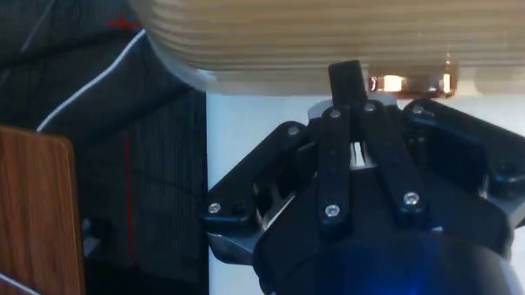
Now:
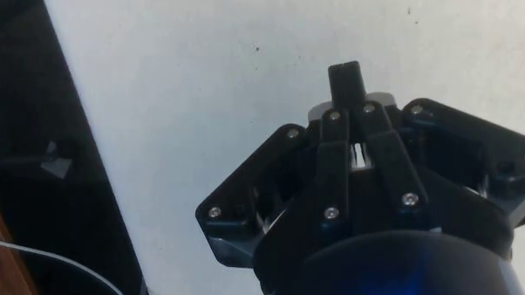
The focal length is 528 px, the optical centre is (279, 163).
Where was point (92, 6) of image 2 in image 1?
[250, 142]
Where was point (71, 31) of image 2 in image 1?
[226, 157]
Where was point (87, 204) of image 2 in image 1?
[103, 286]
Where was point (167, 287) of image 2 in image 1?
out of view
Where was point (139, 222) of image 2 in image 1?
out of view
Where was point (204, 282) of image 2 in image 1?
out of view
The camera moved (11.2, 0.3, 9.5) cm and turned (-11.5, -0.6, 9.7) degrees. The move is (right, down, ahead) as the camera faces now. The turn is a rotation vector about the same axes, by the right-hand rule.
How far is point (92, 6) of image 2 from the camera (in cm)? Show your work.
Match in image 1: (250, 142)
Lens distortion: small
With the camera's turn undone = (250, 142) rotated by (11.5, 0.6, -9.7) degrees = (242, 39)
Shift in x = 242 − 92 = 150 px
Pixels from centre = 242 − 279 = -37 px
Depth = (focal length × move right − pixels from centre × move ahead) ÷ shift = (528 × 11.2 − (-37) × 9.5) ÷ 150 = (5913.6 − (-351.5)) ÷ 150 = 6265.1 ÷ 150 = 41.8 cm
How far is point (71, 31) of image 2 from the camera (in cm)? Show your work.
Match in image 1: (226, 157)
Lens distortion: small
With the camera's turn undone = (226, 157) rotated by (11.5, 0.6, -9.7) degrees = (221, 59)
Shift in x = 221 − 71 = 150 px
Pixels from centre = 221 − 279 = -58 px
Depth = (focal length × move right − pixels from centre × move ahead) ÷ shift = (528 × 11.2 − (-58) × 9.5) ÷ 150 = (5913.6 − (-551)) ÷ 150 = 6464.6 ÷ 150 = 43.1 cm
